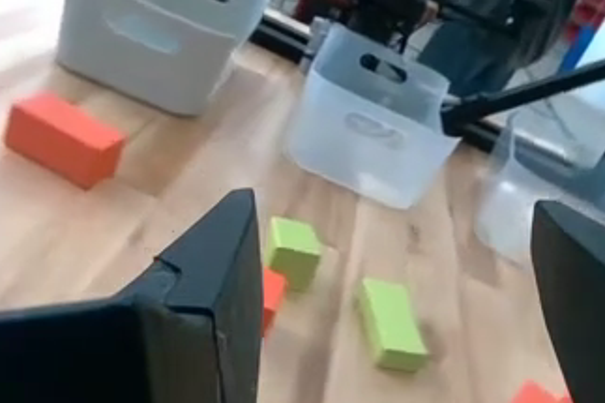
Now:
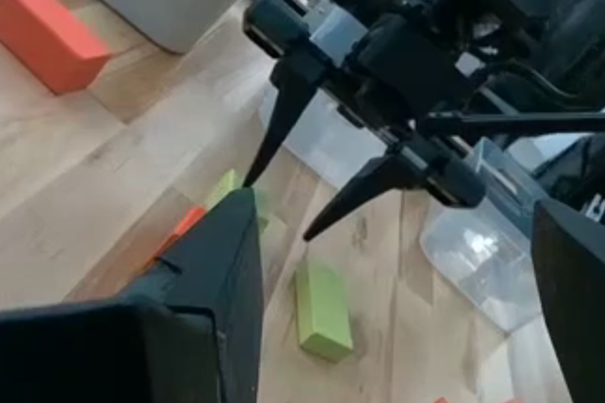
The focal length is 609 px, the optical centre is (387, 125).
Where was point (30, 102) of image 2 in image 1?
[63, 202]
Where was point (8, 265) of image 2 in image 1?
hidden
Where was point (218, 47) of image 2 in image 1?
[230, 99]
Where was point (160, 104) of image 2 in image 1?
[186, 169]
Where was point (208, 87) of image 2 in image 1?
[230, 139]
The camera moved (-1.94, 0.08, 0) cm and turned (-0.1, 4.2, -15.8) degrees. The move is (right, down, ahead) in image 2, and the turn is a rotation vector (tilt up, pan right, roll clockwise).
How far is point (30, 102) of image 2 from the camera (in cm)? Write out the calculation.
In image 1: (63, 202)
Lens distortion: small
With the camera's turn undone = (63, 202) rotated by (0.1, -4.2, 15.8) degrees = (-5, 103)
Shift in x = -5 - 30 = -35 px
Pixels from centre = -5 - 387 = -392 px
Depth = (focal length × move right - pixels from centre × move ahead) / shift = (609 × (-1.94) - (-392) × 0) / (-35) = (-1181.46 - 0) / (-35) = -1181.46 / (-35) = 33.8 cm
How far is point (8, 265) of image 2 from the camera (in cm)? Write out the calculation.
In image 1: hidden, so can't triangulate
Estimated depth ≈ 25.5 cm
